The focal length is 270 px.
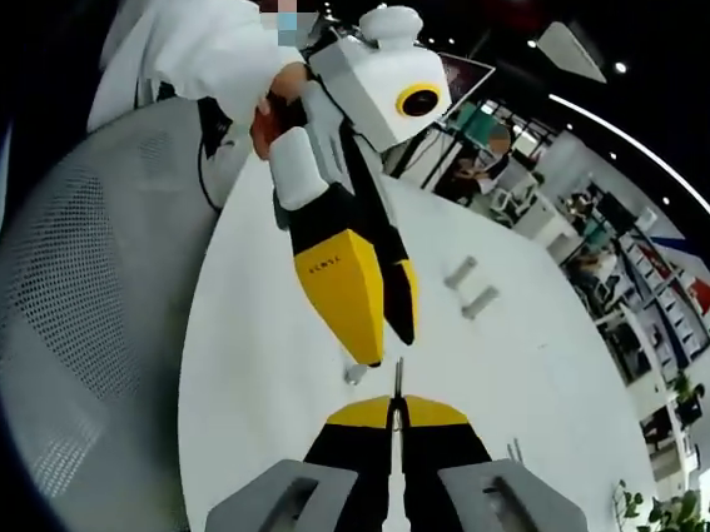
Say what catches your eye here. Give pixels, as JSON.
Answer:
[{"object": "thin cotter pin", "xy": [398, 377]}]

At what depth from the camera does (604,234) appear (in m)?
2.57

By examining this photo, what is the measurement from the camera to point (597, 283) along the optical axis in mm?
2750

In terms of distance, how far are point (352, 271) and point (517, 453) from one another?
34.2 centimetres

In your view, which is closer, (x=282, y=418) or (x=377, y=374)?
(x=282, y=418)

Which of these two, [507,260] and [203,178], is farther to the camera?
[507,260]

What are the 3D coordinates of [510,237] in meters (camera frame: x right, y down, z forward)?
(0.522, -0.105, 0.788)

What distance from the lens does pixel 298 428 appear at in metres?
0.19

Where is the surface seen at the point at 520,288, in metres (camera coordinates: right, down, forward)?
(0.399, 0.051, 0.554)

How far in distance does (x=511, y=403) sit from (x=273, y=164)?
0.39 m

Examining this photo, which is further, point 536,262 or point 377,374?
point 536,262

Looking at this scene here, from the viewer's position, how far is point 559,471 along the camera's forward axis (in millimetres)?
217

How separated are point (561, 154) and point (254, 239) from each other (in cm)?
636.1

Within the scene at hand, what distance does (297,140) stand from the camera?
10.4 centimetres

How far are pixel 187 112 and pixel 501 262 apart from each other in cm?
70.4

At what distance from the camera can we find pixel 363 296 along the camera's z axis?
10.4 centimetres

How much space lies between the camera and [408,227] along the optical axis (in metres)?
0.51

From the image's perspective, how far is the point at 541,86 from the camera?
3.966 feet
